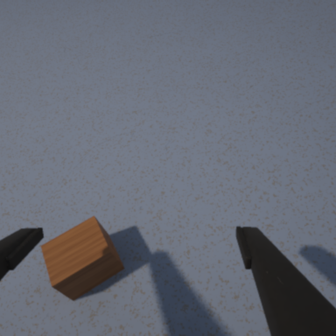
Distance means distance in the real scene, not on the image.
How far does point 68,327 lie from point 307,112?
0.18 meters

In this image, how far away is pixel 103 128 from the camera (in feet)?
0.74

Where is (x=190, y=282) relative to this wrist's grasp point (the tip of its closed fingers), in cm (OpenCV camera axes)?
(2.1, 3.0, 2.5)

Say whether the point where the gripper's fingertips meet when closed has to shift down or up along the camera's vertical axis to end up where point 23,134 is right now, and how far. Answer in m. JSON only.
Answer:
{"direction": "up", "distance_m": 0.050}

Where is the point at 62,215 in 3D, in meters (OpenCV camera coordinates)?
(-0.062, 0.028, 0.179)

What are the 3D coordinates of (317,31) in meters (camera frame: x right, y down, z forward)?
(0.132, -0.121, 0.253)

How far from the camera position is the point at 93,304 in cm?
14.1

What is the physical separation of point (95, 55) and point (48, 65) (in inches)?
1.92

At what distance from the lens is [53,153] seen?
0.715ft

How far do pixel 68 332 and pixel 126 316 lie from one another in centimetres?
2.7

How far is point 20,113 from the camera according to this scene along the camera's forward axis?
0.26 m

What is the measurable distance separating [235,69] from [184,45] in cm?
6.8

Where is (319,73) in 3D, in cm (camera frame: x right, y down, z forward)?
(11.4, -7.1, 21.5)

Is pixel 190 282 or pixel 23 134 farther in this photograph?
pixel 23 134

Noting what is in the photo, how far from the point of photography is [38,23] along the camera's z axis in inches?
15.42

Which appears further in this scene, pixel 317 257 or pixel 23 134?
pixel 23 134

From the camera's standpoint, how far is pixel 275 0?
1.004 ft

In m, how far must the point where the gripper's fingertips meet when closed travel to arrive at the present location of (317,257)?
0.08

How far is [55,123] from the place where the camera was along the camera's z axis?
241 millimetres

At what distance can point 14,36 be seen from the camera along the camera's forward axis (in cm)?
37.7

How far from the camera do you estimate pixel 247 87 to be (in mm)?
222

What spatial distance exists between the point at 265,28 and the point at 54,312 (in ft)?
0.92

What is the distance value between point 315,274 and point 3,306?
5.85 inches
